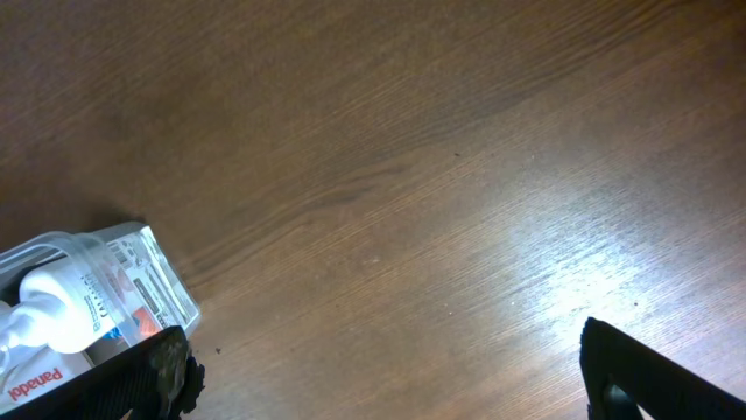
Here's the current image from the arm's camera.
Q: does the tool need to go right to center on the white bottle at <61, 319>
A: No
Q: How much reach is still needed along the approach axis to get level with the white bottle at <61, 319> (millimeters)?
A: 119 mm
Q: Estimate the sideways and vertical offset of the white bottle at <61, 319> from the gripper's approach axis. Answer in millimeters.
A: 202 mm left; 95 mm down
